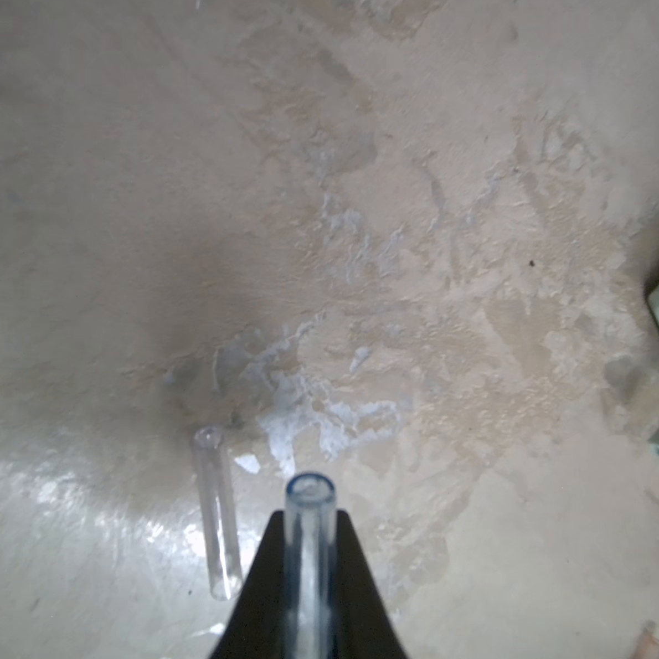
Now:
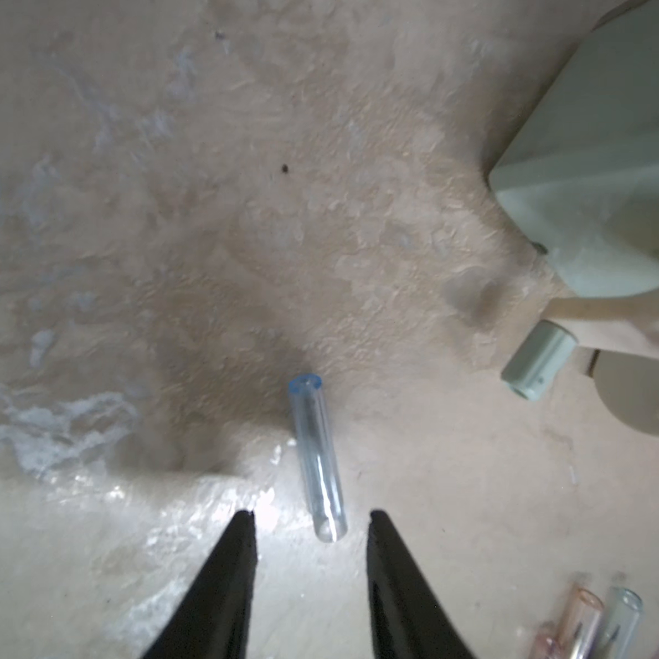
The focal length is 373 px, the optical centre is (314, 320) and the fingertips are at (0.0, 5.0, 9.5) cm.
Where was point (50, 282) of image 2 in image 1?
[378, 313]
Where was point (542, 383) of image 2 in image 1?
out of view
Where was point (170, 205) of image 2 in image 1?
[460, 274]
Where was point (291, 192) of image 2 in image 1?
[530, 280]
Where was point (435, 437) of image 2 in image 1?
[577, 481]
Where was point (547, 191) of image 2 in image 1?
out of view
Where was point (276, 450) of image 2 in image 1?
[477, 470]
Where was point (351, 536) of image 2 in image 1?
[509, 553]
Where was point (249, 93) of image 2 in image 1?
[523, 210]
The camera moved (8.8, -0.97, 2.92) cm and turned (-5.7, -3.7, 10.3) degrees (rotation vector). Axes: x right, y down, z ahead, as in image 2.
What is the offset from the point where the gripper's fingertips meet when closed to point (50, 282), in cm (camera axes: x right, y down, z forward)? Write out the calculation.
In image 1: (378, 313)
Lens distortion: small
With the camera's turn undone = (378, 313) rotated by (5.7, 3.7, -10.3) degrees = (398, 262)
Disparity in x = 398 - 50 = 348 px
Pixels from centre = 398 - 314 = 84 px
Depth = (focal length * move right - pixels from centre * move ahead) / disparity = (373 * 8.8 - 84 * 2.92) / 348 = (3282.4 - 245.28) / 348 = 3037.12 / 348 = 8.7 cm
Right of the camera = (x - centre x) * depth / focal length = (50 - 314) * 8.7 / 373 = -6.2 cm
Down from the camera = (y - centre y) * depth / focal length = (282 - 320) * 8.7 / 373 = -0.9 cm
From the fingertips = (right, down, depth) - fingertips = (-6.2, -0.9, 8.7) - (0.0, 5.0, 9.5) = (-6.2, -5.9, -0.8) cm
Would the fingertips close on that exact spot? no
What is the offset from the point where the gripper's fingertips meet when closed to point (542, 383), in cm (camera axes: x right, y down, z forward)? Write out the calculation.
In image 1: out of view, so can't triangulate
Depth by eye ≈ 9.8 cm
Right of the camera = (x - centre x) * depth / focal length = (542 - 314) * 9.8 / 373 = 6.0 cm
Down from the camera = (y - centre y) * depth / focal length = (383 - 320) * 9.8 / 373 = 1.7 cm
From the fingertips = (right, down, depth) - fingertips = (6.0, 1.7, 9.8) - (0.0, 5.0, 9.5) = (6.0, -3.3, 0.3) cm
Would the fingertips close on that exact spot? no
